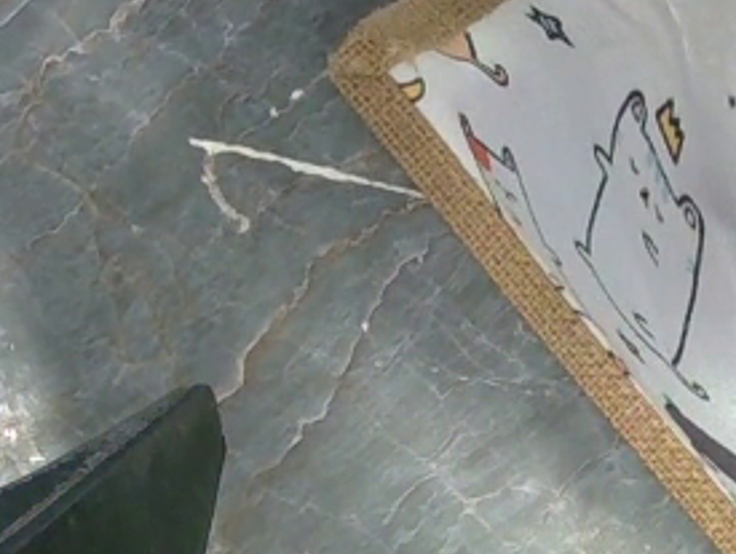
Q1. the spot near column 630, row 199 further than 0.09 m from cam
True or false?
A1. true

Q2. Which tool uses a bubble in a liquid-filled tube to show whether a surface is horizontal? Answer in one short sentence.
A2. A spirit level uses a bubble to show whether a surface is horizontal.

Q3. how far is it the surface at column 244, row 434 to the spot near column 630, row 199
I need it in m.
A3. 0.129 m

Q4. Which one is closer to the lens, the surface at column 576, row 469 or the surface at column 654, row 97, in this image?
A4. the surface at column 654, row 97

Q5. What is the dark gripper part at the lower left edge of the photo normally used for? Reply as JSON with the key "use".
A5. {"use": "grasping and holding objects"}

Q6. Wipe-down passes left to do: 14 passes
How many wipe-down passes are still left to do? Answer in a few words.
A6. 14 passes

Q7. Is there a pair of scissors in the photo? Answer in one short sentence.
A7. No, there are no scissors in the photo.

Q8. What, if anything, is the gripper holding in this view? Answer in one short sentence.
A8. The gripper does not appear to be holding anything.

